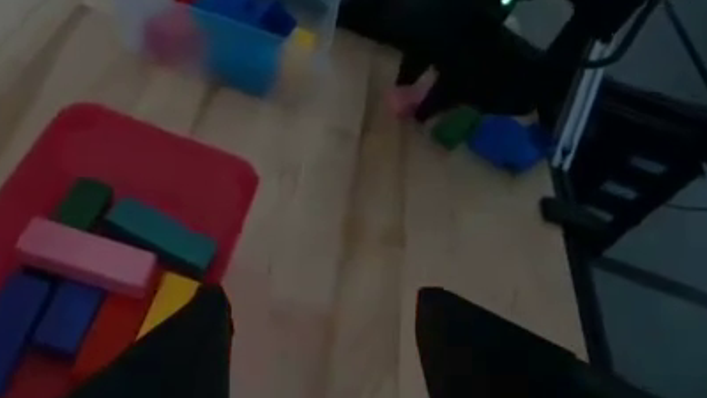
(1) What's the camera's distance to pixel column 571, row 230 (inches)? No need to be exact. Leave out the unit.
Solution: 21
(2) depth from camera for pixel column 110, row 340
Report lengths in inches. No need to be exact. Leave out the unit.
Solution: 12
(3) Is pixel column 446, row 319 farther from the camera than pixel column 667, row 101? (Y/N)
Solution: N
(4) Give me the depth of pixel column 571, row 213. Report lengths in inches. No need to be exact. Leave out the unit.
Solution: 21
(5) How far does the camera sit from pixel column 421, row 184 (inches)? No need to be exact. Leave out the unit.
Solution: 20
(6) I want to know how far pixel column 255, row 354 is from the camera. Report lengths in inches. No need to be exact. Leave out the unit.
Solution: 13
